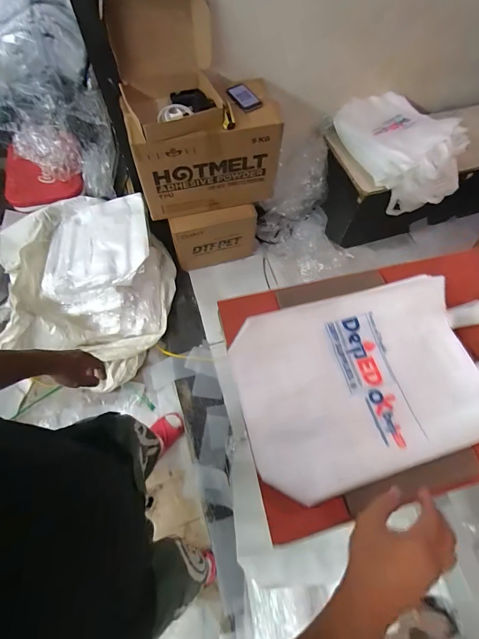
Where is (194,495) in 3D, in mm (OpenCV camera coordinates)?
(-167, 653, 1318)

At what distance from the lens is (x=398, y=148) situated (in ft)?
4.051

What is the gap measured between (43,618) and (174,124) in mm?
1110

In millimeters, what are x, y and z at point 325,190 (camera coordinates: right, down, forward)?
(409, -616, 1504)

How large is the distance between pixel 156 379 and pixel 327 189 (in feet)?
3.845

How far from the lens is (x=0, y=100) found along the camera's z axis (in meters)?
1.436

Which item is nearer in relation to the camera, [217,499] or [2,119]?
[217,499]

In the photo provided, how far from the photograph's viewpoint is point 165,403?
147.5cm

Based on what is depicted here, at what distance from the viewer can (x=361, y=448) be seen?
53.8 cm

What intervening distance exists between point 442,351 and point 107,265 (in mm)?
1181

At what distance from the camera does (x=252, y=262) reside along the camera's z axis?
1.679 metres

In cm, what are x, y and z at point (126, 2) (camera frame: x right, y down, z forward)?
(-29.9, -84.0, 79.9)

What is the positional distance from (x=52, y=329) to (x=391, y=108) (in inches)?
67.11

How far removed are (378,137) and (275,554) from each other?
146.5 centimetres

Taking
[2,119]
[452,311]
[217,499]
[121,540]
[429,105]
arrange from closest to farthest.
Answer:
1. [121,540]
2. [452,311]
3. [217,499]
4. [2,119]
5. [429,105]

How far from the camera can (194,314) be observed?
1.574m

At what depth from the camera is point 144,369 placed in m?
1.503

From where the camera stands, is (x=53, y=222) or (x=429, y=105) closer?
(x=53, y=222)

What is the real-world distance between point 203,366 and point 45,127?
129.2cm

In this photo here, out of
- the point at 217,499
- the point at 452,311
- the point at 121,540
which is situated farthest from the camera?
the point at 217,499

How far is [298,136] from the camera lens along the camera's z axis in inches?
58.78

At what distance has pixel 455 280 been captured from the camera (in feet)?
2.281

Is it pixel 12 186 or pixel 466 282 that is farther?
pixel 12 186
